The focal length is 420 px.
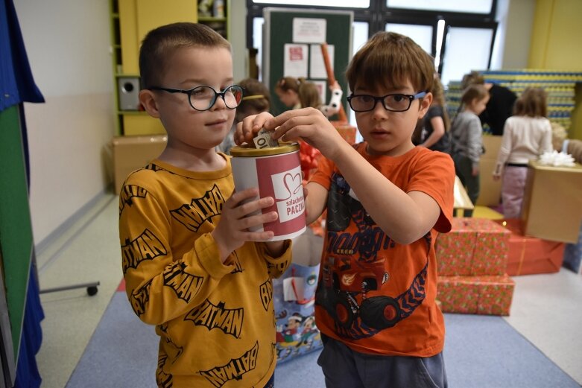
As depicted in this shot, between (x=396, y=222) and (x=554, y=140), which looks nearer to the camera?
(x=396, y=222)

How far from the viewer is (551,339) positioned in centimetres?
205

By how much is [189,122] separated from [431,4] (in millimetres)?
6566

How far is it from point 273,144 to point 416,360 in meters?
0.55

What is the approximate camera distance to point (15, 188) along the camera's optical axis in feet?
4.52

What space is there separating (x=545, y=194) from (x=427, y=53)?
2.24m

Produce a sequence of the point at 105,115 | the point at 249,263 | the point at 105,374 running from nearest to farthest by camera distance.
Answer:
the point at 249,263, the point at 105,374, the point at 105,115

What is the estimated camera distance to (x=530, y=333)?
210 centimetres

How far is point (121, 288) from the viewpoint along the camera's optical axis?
7.88 ft

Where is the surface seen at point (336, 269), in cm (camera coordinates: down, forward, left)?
(16, 90, -10)

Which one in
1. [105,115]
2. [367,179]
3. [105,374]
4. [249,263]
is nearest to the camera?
[367,179]

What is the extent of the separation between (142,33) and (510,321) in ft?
16.1

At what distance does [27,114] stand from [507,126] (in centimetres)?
352

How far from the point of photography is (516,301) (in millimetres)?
2422

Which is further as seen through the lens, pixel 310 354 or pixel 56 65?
pixel 56 65

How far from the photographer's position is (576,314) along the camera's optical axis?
2289 mm

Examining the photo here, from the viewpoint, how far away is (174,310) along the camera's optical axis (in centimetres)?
67

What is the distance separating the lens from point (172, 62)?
0.70m

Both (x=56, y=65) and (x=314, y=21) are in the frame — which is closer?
(x=56, y=65)

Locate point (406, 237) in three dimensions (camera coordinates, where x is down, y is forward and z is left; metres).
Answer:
(0.08, 0.71, -0.20)

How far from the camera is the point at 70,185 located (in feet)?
11.4

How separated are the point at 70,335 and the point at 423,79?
193 cm

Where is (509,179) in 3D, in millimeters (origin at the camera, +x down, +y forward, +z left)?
(-116, 3422, -1796)
